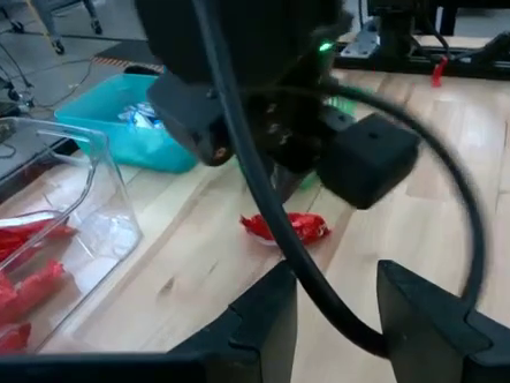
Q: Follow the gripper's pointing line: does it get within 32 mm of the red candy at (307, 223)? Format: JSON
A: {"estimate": false}
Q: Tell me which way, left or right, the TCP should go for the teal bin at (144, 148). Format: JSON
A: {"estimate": "left"}
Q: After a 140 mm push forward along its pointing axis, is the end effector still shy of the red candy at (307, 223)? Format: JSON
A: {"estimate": true}
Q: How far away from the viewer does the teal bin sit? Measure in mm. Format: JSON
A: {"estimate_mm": 437}
